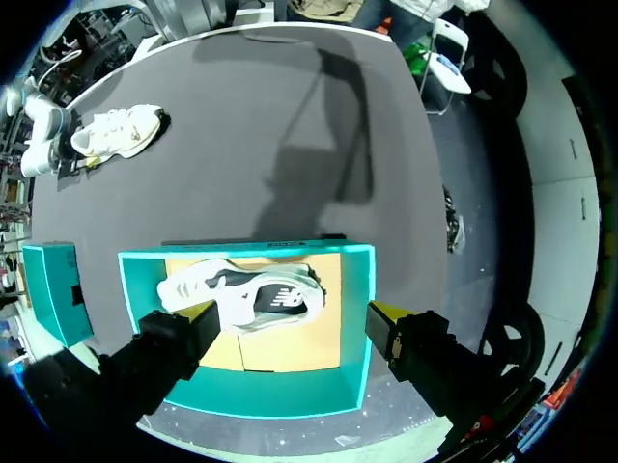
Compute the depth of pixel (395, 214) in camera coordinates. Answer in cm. 39.6 centimeters from the camera.
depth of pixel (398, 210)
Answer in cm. Roughly 39.6 centimeters.
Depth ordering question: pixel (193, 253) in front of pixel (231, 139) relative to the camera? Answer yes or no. Yes
